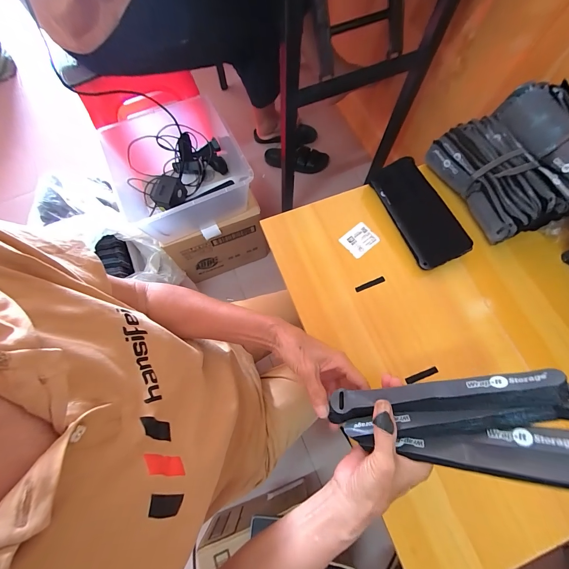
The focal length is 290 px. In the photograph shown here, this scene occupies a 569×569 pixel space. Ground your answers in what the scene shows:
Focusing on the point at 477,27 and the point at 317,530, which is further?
the point at 477,27

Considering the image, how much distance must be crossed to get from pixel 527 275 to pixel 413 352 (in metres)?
0.28

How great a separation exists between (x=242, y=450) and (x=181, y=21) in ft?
3.32

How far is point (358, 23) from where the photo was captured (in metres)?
0.57

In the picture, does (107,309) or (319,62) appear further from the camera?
(319,62)

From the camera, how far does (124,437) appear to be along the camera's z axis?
8.32 inches

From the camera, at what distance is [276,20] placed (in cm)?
73.3

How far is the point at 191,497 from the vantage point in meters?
0.25

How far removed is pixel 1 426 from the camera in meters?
0.15

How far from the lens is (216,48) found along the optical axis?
830mm

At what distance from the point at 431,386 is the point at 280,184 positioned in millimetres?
1084

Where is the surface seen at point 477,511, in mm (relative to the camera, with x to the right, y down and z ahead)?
(264, 311, 392)

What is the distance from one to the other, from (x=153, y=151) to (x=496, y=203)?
2.670 feet

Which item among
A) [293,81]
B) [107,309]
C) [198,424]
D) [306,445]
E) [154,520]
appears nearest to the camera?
[154,520]

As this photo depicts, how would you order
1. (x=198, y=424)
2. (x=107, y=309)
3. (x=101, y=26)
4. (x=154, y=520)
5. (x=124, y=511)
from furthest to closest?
(x=101, y=26) > (x=198, y=424) > (x=107, y=309) > (x=154, y=520) > (x=124, y=511)

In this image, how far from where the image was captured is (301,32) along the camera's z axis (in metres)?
0.85

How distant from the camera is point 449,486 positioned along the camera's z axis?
15.89 inches

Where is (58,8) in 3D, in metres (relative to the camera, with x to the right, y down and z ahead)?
(-0.473, -0.577, 0.600)

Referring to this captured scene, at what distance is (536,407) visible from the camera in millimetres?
232

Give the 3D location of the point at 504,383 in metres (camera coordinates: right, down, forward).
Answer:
(0.187, 0.084, 0.243)

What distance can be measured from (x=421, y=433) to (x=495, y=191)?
40.0cm

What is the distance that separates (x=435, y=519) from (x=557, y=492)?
164 millimetres
